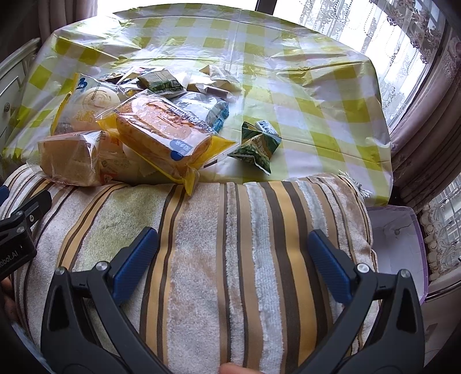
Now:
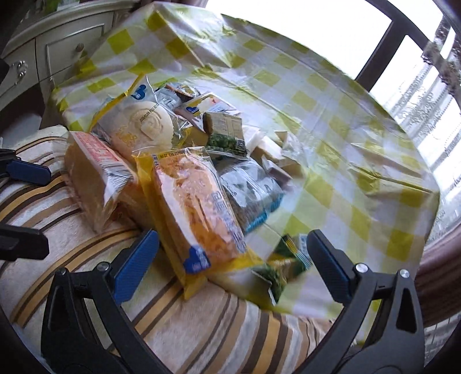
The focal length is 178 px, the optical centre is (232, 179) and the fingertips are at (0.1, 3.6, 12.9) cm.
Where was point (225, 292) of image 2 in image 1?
[220, 183]
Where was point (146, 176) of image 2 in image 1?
[114, 132]
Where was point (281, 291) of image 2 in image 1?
[268, 162]
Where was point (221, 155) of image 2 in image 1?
[163, 94]
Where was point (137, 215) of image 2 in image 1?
[119, 171]
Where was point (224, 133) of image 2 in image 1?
[158, 80]
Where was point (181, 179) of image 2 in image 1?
[141, 111]
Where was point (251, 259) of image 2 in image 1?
[223, 140]
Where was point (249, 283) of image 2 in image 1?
[237, 172]
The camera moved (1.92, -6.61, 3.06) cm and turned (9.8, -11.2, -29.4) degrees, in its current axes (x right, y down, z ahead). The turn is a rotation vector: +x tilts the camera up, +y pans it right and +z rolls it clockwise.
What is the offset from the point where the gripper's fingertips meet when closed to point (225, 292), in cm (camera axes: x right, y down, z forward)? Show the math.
In image 1: (220, 183)
Lens distortion: too large to triangulate
Depth ~ 13.5 cm
Right of the camera ~ -0.7 cm
Down from the camera ~ 10.0 cm
Offset = (right, down, depth) - fingertips = (-0.7, 10.0, 13.5) - (0.1, 3.6, 12.9) = (-0.8, 6.4, 0.6) cm
Between the fingers? no
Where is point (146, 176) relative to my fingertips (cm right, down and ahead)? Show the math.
In image 1: (114, 132)
Lens distortion: too large to triangulate
Depth ~ 13.7 cm
Right of the camera ~ -7.2 cm
Down from the camera ~ -0.2 cm
Offset = (right, down, depth) - fingertips = (-7.2, -0.2, 13.7) - (0.1, 3.6, 12.9) = (-7.3, -3.8, 0.8) cm
Between the fingers? no
